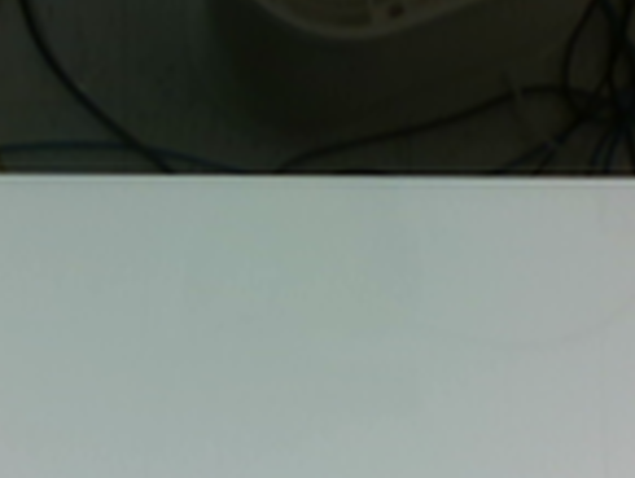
<question>how far is the spot at pixel [418, 335] from the spot at pixel [89, 46] in real life</question>
<answer>Around 99.7 cm.</answer>
<question>Need depth of the spot at pixel [628, 19] from the camera.</question>
<answer>Roughly 140.2 cm.</answer>
<question>What's the z-distance of the spot at pixel [111, 221] from the camera?</question>
<answer>Around 45.0 cm.</answer>
